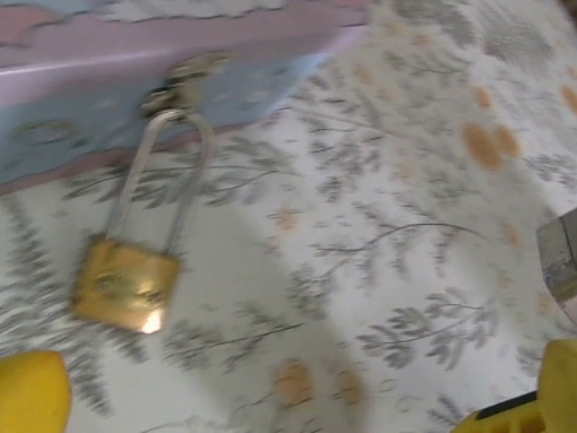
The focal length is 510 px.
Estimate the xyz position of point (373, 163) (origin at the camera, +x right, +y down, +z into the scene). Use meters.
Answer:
(0.047, -0.029, 0.283)

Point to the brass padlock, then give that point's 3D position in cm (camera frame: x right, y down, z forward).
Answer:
(125,284), at (-5.0, 2.1, 16.1)

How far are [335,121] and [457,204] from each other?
3.77 inches

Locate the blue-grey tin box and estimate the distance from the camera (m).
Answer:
(63, 12), 0.120 m

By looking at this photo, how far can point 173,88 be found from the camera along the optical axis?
15.9cm

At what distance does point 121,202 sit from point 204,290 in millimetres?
45

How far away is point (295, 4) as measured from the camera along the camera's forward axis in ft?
0.57

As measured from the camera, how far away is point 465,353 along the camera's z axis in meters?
0.26

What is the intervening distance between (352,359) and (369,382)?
0.039 feet

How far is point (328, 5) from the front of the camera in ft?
0.61

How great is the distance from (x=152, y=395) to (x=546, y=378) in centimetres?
12.2

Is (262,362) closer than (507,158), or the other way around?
(262,362)

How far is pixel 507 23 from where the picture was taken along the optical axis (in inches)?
19.40

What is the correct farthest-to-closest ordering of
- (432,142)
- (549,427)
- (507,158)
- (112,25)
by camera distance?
(507,158)
(432,142)
(112,25)
(549,427)

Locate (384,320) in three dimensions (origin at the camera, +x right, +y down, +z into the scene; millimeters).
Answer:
(44, 48, 240)

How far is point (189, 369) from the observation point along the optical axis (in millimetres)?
181

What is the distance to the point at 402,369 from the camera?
234 mm

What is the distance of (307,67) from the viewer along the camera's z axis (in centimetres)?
20.7

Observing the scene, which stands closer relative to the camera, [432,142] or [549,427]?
[549,427]
